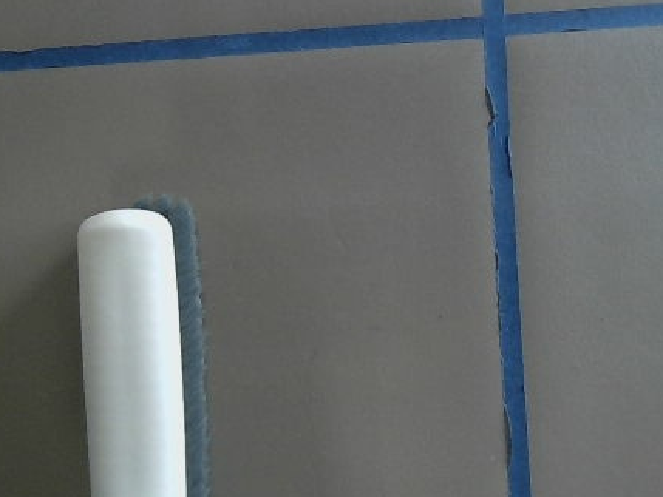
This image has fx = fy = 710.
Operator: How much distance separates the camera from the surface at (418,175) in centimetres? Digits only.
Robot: 33.6
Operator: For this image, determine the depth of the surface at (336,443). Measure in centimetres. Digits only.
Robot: 34.3
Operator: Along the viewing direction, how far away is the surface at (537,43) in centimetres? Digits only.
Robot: 33.0
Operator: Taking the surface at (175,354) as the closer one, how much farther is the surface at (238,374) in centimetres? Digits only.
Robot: 4.6
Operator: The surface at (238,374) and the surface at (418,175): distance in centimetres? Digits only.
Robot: 12.8
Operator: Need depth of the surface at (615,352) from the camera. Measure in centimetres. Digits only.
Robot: 33.4
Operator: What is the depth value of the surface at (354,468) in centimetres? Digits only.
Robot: 34.3
